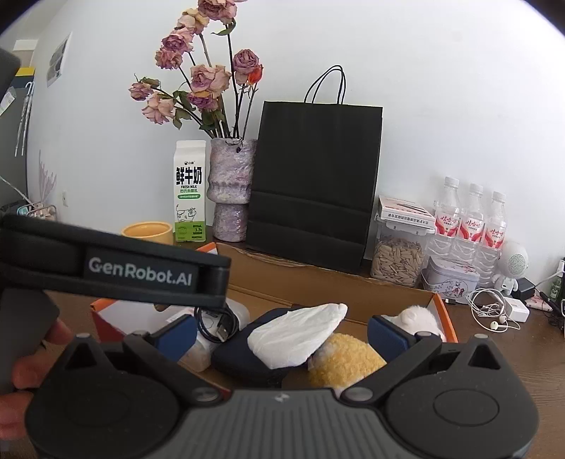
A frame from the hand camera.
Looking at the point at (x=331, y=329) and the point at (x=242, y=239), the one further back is the point at (x=242, y=239).
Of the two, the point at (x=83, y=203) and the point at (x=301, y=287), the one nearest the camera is the point at (x=301, y=287).
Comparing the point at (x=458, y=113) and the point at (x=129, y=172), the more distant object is the point at (x=129, y=172).
